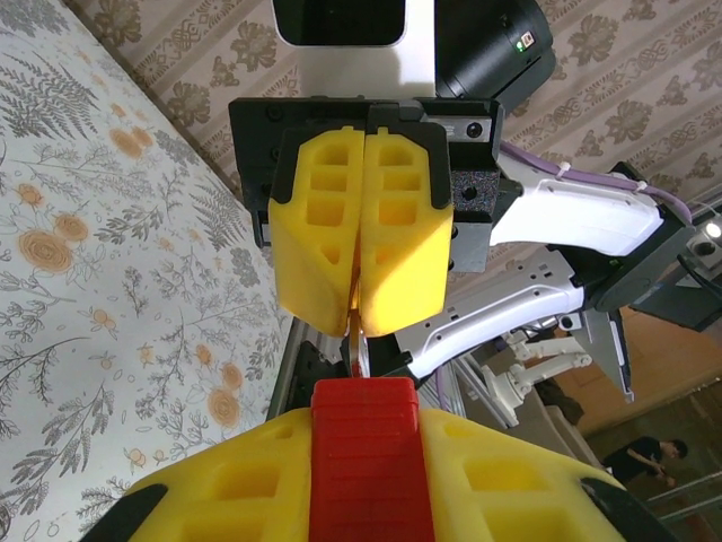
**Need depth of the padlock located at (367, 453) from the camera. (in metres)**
0.076 m

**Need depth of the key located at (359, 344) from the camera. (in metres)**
0.107 m

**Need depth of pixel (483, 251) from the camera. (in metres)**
0.180 m

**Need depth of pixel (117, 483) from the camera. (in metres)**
0.297 m

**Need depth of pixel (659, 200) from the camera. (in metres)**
0.407 m

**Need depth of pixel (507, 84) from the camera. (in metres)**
0.224 m

